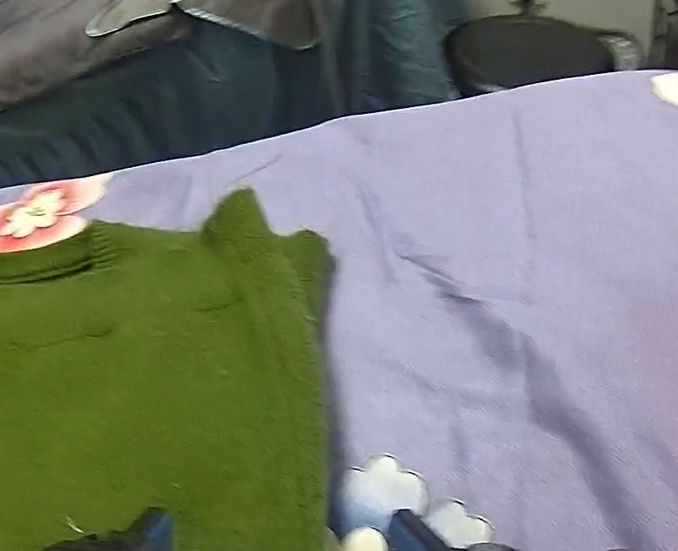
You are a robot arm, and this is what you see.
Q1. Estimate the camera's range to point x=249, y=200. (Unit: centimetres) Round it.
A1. 34

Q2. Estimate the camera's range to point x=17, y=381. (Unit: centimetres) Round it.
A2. 29

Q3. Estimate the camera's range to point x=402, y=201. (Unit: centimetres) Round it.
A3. 36

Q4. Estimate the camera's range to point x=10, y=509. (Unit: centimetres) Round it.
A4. 25

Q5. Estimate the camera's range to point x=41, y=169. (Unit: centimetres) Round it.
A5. 98

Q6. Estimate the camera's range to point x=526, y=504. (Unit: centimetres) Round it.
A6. 23

